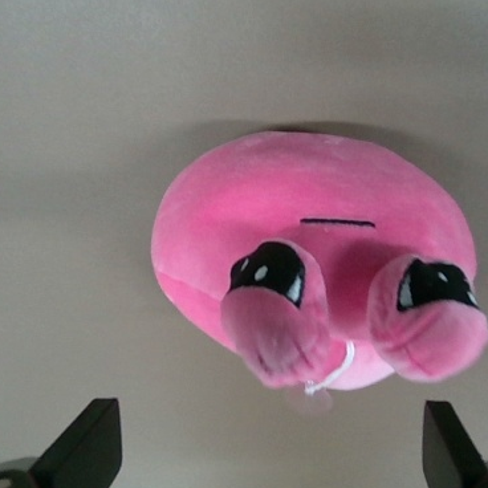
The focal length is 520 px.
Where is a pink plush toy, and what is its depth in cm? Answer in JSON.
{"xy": [340, 291], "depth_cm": 23.8}
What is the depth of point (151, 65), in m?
0.331
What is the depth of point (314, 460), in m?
0.481
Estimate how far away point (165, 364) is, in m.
0.428
